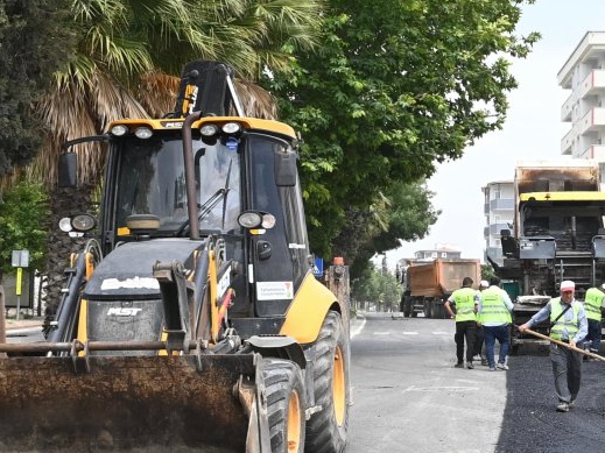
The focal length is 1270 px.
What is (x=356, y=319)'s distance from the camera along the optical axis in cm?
5631

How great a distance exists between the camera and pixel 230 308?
31.4 ft

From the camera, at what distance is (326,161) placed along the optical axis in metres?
21.0

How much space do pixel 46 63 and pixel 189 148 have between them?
2844 millimetres

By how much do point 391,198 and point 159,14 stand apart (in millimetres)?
23899

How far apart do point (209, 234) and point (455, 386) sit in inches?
336

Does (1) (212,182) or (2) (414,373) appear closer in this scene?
(1) (212,182)

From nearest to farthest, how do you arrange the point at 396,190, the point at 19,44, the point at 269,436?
1. the point at 269,436
2. the point at 19,44
3. the point at 396,190

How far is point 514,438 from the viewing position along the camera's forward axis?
38.7ft

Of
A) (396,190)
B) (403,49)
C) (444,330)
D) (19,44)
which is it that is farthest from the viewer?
(444,330)

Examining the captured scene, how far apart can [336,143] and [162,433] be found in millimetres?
13881

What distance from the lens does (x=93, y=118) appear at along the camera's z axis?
49.2 ft

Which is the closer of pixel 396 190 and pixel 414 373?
pixel 414 373

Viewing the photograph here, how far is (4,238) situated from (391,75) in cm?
2993

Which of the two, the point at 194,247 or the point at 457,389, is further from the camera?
the point at 457,389

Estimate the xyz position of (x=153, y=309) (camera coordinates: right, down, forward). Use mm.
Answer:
(-989, 556, 8623)

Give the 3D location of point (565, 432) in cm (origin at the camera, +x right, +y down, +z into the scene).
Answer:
(259, 203, 1224)

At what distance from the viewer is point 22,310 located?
197 ft

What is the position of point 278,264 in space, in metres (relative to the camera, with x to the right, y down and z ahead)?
(-0.18, 0.30, 9.83)

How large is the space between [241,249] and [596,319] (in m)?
10.6

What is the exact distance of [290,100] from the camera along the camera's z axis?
70.8 ft

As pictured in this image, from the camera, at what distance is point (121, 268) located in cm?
880

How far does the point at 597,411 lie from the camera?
46.8 ft
